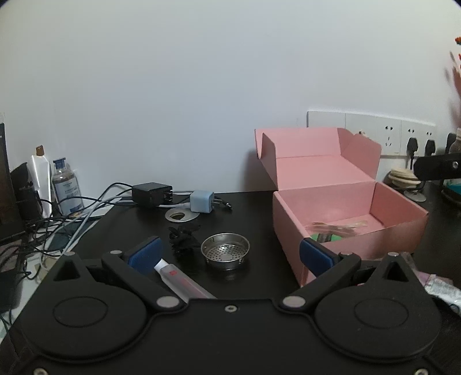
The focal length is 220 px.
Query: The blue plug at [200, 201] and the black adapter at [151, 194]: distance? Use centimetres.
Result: 9.4 centimetres
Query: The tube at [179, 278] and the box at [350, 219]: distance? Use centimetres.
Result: 26.0 centimetres
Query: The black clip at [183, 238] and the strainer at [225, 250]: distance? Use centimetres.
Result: 5.3 centimetres
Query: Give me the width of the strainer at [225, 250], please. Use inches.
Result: 2.2 inches
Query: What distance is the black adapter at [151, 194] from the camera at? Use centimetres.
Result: 36.0 centimetres
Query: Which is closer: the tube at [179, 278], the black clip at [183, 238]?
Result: the tube
